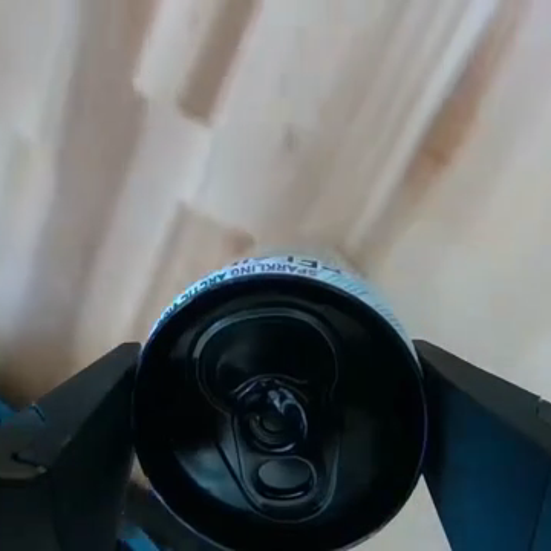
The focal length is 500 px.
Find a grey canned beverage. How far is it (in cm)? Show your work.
Location: (280, 403)
Edge pixels: (133, 401), (424, 401)
Span in pixels = 424 - 133 = 291 px
Physical span ~ 5.3 cm
Depth = focal length * physical span / span in pixels = 500 * 5.3 / 291 = 9.1 cm
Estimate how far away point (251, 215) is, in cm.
24.1
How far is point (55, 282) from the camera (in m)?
0.287
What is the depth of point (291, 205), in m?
0.234
